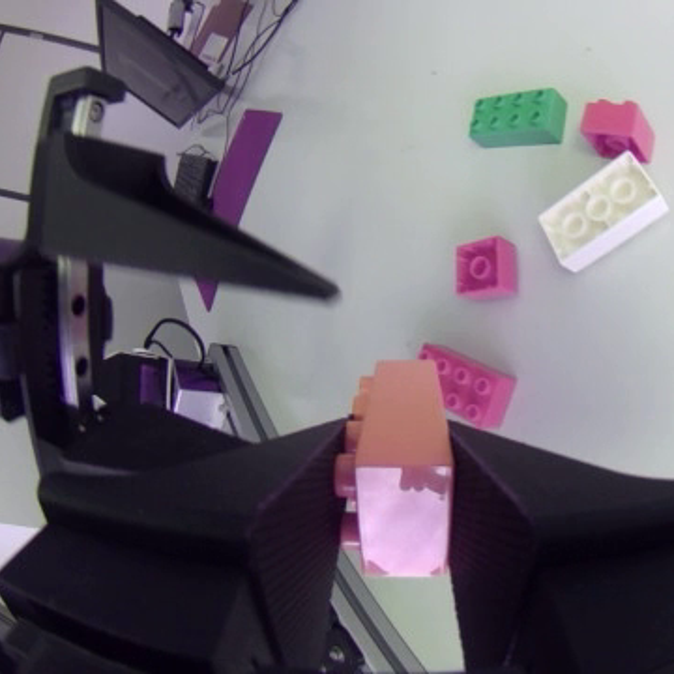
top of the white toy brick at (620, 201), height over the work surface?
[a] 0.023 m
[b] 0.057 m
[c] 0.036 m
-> a
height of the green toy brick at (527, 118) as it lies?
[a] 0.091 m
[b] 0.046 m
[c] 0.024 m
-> c
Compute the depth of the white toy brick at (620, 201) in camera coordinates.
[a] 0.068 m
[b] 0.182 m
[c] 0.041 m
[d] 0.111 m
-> b
